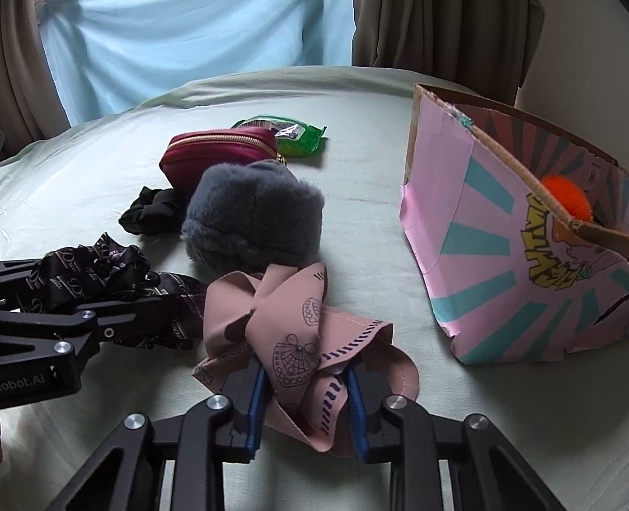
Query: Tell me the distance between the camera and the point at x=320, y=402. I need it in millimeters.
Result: 86 millimetres
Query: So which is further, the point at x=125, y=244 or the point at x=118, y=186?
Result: the point at x=118, y=186
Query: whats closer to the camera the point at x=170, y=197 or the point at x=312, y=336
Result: the point at x=312, y=336
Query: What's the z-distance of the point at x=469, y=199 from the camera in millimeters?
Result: 111 millimetres
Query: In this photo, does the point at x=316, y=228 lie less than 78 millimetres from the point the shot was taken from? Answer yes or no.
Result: no
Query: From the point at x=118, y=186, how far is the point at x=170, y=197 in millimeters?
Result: 136 millimetres
